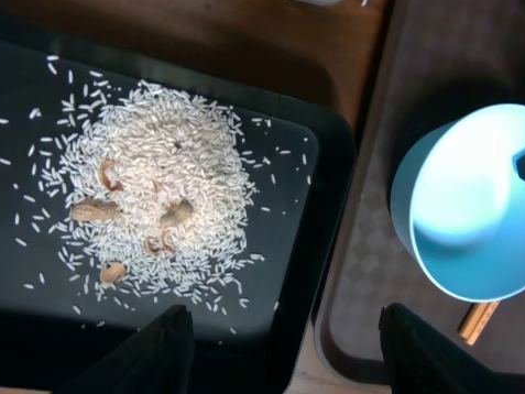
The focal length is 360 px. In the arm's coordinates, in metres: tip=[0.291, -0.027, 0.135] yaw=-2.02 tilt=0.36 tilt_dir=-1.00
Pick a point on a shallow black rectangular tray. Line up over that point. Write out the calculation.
Shallow black rectangular tray: at (11, 342)
Going straight down, the gripper lands at: (241, 216)
Error right in the image ~ -0.139 m
Error up in the image ~ -0.074 m
Image right, in the arm's axes = (cos(yaw), sin(yaw)) = (cos(-2.02), sin(-2.02)) = (-0.434, -0.901)
Image up, in the arm's axes = (-sin(yaw), cos(yaw)) = (0.901, -0.434)
Move = error right * image right + error up * image up = -0.139 * (-0.434, -0.901) + (-0.074) * (0.901, -0.434) = (-0.006, 0.157) m
New position = tip + move = (0.291, -0.027) + (-0.006, 0.157) = (0.285, 0.130) m
Distance to move = sqrt((-0.006)**2 + 0.157**2) = 0.157 m
Lined up before the move (within 0.02 m)? 0.157 >= 0.02, so no
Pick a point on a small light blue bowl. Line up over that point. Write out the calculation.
Small light blue bowl: at (483, 228)
Going straight down, the gripper lands at: (241, 216)
Error right in the image ~ 0.168 m
Error up in the image ~ -0.011 m
Image right, in the arm's axes = (cos(yaw), sin(yaw)) = (cos(-2.02), sin(-2.02)) = (-0.434, -0.901)
Image up, in the arm's axes = (-sin(yaw), cos(yaw)) = (0.901, -0.434)
Move = error right * image right + error up * image up = 0.168 * (-0.434, -0.901) + (-0.011) * (0.901, -0.434) = (-0.083, -0.147) m
New position = tip + move = (0.291, -0.027) + (-0.083, -0.147) = (0.208, -0.174) m
Distance to move = sqrt((-0.083)**2 + (-0.147)**2) = 0.169 m
Lined up before the move (within 0.02 m)? 0.169 >= 0.02, so no
